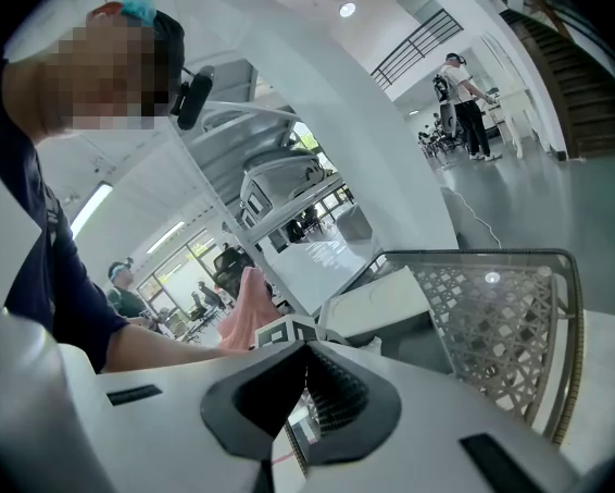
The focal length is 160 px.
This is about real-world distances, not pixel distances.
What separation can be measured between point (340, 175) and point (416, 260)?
0.421 metres

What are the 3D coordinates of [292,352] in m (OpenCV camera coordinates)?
(-0.009, 0.063, 0.087)

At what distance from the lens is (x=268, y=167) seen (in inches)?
23.39

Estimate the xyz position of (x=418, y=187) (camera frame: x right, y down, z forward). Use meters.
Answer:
(0.320, -0.173, 0.407)

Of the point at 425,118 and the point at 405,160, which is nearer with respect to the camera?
the point at 405,160

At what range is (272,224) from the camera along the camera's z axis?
0.592 metres

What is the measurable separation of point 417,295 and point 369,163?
1.354ft

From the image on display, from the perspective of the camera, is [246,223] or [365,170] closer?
[365,170]

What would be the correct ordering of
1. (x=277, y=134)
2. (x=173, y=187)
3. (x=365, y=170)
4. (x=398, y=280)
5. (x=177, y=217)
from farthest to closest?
(x=177, y=217), (x=173, y=187), (x=277, y=134), (x=365, y=170), (x=398, y=280)

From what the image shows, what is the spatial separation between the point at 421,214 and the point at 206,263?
4608 mm

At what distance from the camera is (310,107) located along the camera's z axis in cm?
48.6

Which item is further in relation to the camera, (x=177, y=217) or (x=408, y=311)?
(x=177, y=217)

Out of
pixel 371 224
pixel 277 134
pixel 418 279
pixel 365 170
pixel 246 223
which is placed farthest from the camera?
pixel 246 223

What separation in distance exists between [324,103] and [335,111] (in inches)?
1.95

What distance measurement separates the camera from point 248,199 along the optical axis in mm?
736

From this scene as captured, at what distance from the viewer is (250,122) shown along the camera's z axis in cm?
59.9

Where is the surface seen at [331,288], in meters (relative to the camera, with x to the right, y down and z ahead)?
(0.114, 0.197, 0.739)

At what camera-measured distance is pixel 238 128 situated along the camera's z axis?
1.930ft

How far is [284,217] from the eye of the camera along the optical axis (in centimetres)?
61.4

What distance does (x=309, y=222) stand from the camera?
394.1cm

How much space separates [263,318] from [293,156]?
98.3 cm

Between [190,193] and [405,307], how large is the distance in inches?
156.86

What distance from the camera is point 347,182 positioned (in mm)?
613
